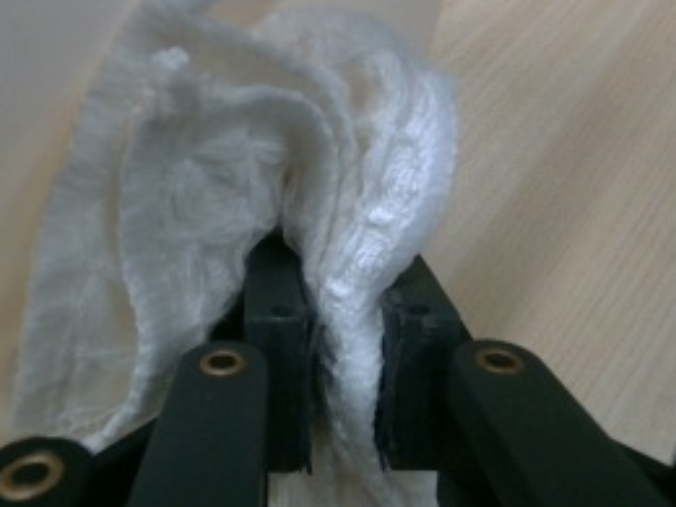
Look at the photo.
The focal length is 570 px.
How far from the camera would you say pixel (144, 235) is? (Unit: cm) Digits only.
Answer: 8.8
Looking at this photo, would you say pixel (625, 113) is nearer to the camera than pixel (365, 497)?
Answer: no
How far is pixel (573, 365) from where the picture was taken? (Unit: cm) Digits only.
Answer: 14.8
Depth of pixel (534, 71) from the viewer? (Unit: cm) Digits only.
Answer: 18.7
